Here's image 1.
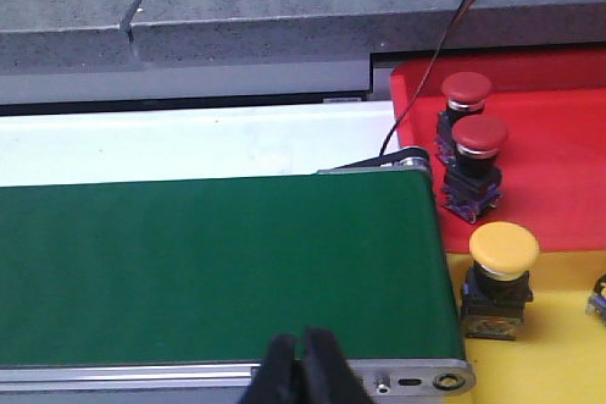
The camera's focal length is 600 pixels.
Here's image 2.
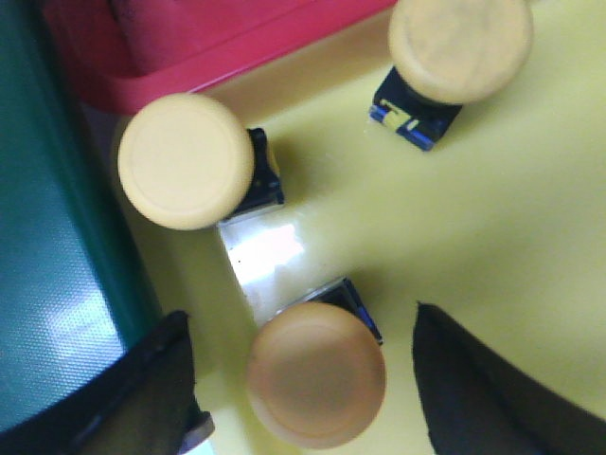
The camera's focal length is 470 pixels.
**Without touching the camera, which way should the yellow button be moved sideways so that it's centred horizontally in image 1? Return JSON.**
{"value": "left"}

